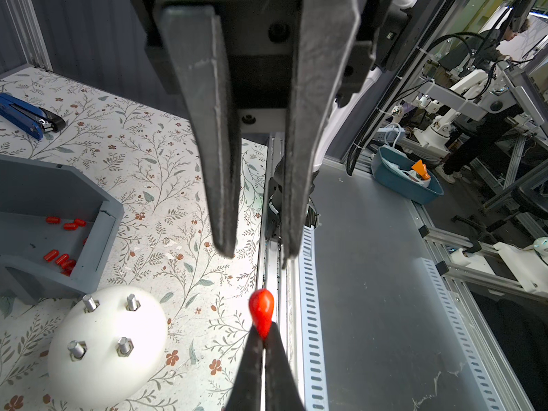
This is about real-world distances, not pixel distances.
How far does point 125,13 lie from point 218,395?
32.63 inches

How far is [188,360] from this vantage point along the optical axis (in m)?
0.331

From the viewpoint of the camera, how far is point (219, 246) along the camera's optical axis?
80 mm

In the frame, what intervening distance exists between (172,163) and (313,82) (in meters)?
0.562

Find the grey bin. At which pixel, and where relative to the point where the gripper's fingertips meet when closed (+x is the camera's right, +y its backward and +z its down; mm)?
(19,185), offset (-384, -231, -79)

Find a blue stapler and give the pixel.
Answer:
(24, 115)

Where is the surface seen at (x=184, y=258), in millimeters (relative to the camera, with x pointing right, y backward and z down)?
(-170, -423, 93)

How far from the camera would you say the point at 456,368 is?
488mm

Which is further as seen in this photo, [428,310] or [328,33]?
[428,310]

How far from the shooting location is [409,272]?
61.6cm

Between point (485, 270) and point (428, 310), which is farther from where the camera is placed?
point (485, 270)

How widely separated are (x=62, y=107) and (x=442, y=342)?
102.9 centimetres

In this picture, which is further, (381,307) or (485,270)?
(485,270)

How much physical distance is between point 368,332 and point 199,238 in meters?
0.376

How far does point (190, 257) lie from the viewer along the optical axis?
429 millimetres

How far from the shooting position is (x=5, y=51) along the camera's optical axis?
55.8cm

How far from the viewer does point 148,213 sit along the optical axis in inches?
17.85

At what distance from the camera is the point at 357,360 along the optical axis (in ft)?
1.388

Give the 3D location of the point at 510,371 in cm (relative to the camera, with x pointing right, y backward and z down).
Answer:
(50.3, -52.9, 33.2)
